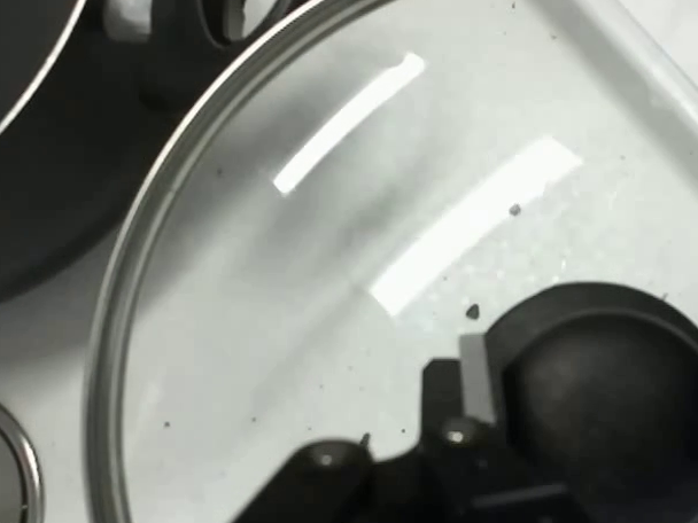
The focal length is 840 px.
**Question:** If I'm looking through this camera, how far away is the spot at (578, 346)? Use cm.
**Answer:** 15.6

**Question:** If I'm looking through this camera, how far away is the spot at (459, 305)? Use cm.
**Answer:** 32.2

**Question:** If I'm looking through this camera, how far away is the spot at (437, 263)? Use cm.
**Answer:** 32.9

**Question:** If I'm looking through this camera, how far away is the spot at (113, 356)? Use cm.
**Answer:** 21.7

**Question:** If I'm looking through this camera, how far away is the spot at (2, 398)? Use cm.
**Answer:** 36.7

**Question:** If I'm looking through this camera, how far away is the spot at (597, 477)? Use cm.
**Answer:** 14.8

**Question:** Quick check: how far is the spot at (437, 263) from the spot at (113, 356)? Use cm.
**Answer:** 14.7

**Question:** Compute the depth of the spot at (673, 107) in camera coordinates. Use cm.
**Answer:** 30.7

